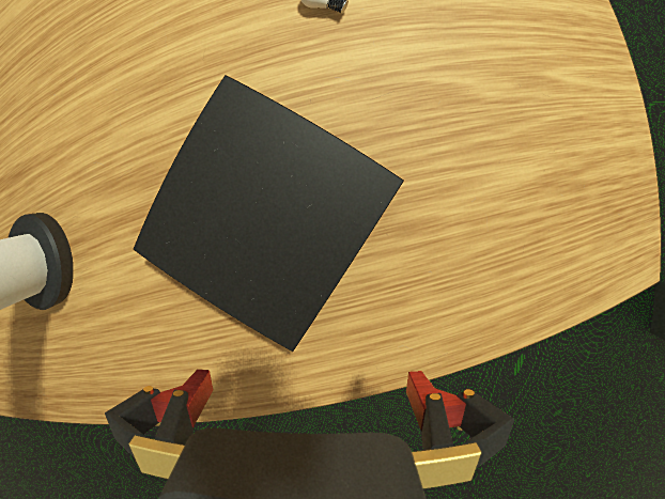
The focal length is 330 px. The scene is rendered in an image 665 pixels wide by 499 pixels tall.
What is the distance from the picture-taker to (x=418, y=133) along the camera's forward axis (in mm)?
217

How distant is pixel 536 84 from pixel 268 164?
220mm

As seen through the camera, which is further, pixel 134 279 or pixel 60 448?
pixel 60 448

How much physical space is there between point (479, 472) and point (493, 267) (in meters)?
1.649

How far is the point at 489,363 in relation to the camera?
3.812ft

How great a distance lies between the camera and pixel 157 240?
19.8 cm

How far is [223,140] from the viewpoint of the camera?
18.8cm

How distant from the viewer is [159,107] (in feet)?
0.690

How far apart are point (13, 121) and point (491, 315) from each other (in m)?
0.492

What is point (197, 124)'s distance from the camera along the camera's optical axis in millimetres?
186

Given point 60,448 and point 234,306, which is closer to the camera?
point 234,306

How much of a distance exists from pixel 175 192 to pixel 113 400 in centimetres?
23.0

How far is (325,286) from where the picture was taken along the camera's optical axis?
204 millimetres

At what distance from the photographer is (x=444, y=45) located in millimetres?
204

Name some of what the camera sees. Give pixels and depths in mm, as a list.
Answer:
- bulb (323, 0): 184 mm
- box (263, 212): 196 mm

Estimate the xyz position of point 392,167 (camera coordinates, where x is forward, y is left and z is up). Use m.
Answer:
(0.221, -0.042, 0.057)

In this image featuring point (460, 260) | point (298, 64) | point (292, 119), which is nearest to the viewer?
point (292, 119)

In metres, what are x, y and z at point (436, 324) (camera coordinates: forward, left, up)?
(0.241, -0.080, -0.058)
